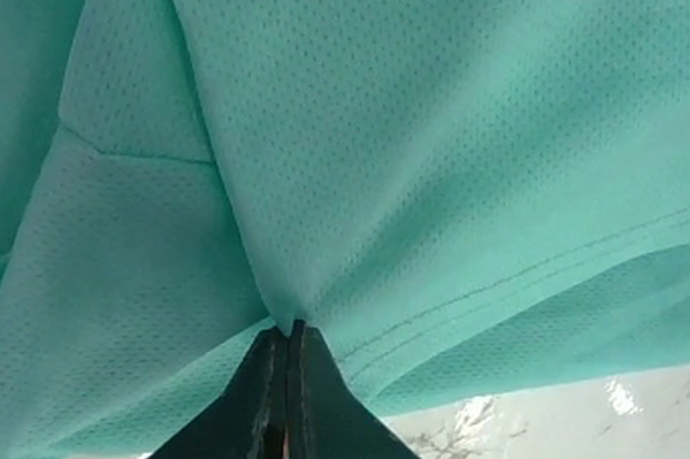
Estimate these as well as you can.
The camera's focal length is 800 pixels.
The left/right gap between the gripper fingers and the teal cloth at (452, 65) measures 0.027 m right.
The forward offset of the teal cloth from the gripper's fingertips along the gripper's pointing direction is 0.023 m.
